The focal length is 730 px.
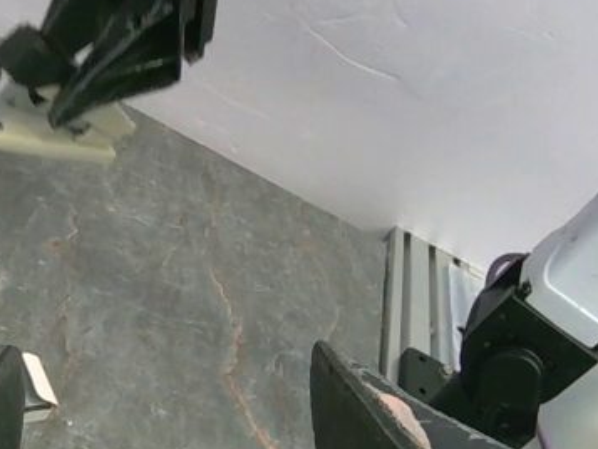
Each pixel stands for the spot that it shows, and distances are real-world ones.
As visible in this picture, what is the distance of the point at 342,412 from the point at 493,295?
15.06 inches

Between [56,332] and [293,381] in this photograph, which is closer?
[56,332]

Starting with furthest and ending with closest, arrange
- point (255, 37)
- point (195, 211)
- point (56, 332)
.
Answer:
point (255, 37)
point (195, 211)
point (56, 332)

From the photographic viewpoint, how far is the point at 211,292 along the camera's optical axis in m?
0.554

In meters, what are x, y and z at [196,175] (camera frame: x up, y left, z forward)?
(0.046, 0.098, 0.681)

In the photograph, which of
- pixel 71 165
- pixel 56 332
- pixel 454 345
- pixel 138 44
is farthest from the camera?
pixel 454 345

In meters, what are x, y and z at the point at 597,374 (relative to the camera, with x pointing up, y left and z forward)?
(-0.149, -0.288, 0.764)

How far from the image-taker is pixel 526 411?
0.468 m

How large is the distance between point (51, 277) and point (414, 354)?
0.304m

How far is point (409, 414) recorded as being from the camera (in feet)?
0.346

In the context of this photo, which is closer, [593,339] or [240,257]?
[593,339]

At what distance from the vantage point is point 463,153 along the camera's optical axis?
2.482ft

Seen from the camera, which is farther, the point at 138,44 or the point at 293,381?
the point at 293,381

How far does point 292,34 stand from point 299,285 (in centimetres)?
25.0

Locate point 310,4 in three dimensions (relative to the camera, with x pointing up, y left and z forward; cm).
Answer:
(20.4, -0.7, 69.9)

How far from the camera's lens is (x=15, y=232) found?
19.37 inches

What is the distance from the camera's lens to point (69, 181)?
569 mm

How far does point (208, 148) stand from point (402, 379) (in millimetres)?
302

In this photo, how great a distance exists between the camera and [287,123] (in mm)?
755

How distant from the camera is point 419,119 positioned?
74.5cm

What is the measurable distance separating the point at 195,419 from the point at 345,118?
0.394 m

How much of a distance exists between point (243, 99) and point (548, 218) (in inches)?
12.97

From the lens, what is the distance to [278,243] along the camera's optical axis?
66.1cm
